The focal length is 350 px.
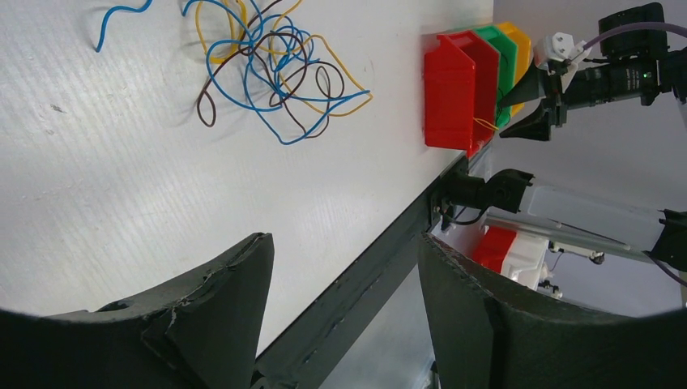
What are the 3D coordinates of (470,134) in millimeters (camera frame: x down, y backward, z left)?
(-95, -526, -183)

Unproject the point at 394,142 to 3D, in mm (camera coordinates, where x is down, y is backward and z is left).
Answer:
(-79, -503, -65)

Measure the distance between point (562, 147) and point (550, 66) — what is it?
462mm

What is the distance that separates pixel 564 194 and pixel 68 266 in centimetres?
61.5

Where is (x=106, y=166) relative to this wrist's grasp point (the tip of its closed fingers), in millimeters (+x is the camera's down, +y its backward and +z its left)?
(-38, -68, 150)

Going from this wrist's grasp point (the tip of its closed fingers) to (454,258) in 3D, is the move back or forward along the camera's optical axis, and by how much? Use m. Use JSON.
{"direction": "back", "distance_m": 0.042}

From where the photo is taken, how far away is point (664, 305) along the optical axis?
2479 mm

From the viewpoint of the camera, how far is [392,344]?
0.642m

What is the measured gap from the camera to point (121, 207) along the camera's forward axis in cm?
22.8

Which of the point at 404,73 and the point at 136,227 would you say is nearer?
the point at 136,227

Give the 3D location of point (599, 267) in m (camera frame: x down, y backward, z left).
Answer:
(0.558, -2.792, -2.013)

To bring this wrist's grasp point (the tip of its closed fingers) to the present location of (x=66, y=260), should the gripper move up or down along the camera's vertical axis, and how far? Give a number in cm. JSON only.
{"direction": "down", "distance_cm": 2.0}

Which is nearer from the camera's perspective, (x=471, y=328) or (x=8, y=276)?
(x=471, y=328)

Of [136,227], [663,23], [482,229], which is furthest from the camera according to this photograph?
[482,229]

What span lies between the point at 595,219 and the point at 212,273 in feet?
1.952

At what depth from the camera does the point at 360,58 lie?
40.2 cm

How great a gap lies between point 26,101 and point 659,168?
102.0 cm

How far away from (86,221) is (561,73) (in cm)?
55.8

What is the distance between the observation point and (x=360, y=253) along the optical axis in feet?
1.592

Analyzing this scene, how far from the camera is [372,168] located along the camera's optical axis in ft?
1.533

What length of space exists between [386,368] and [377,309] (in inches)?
6.19

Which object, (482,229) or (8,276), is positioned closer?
(8,276)

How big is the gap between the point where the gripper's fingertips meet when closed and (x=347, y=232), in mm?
299

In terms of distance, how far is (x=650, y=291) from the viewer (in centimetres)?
255.7

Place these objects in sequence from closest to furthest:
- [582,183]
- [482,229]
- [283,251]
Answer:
1. [283,251]
2. [582,183]
3. [482,229]

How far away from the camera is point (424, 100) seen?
0.556 m

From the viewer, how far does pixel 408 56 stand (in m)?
0.488
